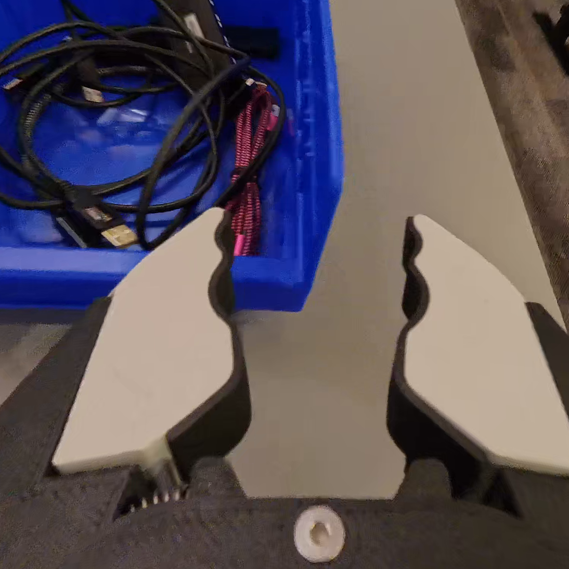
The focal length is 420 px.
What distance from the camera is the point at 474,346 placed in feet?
0.261

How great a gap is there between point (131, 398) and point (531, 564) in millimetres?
61

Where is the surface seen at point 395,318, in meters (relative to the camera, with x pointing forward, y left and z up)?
(0.234, -0.064, -0.017)

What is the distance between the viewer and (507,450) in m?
0.064

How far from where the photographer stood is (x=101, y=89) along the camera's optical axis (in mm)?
269

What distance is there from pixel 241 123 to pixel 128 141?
0.249ft

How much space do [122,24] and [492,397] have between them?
1.294ft

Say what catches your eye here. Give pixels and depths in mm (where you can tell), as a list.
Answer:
- coiled pink braided cable [249, 168]
- gold USB plug [118, 234]: 217 mm
- black hub [198, 16]: 281 mm
- blue bin [306, 76]

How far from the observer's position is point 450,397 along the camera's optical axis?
71mm

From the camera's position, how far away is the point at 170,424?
0.231 feet

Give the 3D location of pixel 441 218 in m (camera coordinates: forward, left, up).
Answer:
(0.271, -0.108, 0.046)

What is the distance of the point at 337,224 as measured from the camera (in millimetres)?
263

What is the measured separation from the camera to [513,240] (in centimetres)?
26.6

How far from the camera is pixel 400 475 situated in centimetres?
19.7
